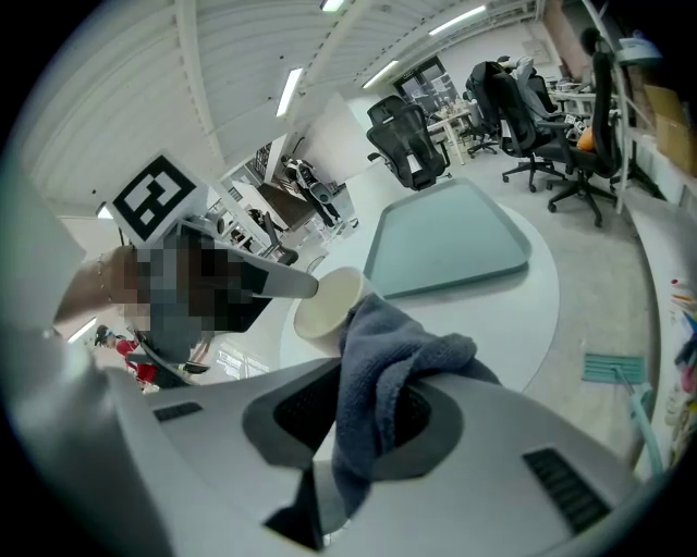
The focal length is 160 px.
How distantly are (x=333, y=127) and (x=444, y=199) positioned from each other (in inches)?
197.56

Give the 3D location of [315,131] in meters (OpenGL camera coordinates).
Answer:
(-1.073, 4.114, -3.728)

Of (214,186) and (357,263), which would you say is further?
(214,186)

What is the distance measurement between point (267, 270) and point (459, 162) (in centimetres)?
322.3

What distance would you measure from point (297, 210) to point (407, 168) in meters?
4.325

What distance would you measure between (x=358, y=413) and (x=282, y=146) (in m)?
5.546

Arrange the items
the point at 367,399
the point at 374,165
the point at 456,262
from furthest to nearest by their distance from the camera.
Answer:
the point at 374,165
the point at 456,262
the point at 367,399

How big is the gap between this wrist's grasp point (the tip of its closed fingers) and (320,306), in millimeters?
60

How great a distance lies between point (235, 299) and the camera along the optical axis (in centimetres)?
11.4

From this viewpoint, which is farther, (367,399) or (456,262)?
(456,262)

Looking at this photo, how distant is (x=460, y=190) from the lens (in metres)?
0.314

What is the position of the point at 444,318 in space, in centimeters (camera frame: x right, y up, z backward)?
(10.1, -4.7, -16.5)

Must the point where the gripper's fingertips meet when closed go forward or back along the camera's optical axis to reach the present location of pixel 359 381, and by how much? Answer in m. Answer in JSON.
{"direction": "back", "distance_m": 0.030}

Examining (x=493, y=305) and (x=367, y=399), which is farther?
(x=493, y=305)

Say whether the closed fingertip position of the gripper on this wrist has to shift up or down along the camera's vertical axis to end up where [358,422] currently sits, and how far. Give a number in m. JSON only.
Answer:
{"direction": "down", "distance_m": 0.027}

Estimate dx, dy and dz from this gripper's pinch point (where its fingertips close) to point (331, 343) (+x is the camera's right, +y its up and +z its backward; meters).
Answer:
(-0.011, -0.002, -0.022)

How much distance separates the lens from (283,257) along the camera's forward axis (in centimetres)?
171.3

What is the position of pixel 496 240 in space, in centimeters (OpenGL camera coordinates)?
(19.3, 4.7, -17.9)

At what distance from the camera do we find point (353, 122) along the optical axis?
10.693 feet

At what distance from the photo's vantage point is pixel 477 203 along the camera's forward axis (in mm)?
250

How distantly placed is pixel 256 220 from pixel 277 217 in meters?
1.472

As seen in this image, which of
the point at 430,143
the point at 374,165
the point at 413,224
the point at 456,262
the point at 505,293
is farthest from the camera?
the point at 430,143

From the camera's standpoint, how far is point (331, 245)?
129.3cm

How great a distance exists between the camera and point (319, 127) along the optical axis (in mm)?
3621

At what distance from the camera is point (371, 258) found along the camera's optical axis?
0.312 meters

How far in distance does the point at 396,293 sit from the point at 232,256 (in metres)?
0.186

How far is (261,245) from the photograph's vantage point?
10.657ft
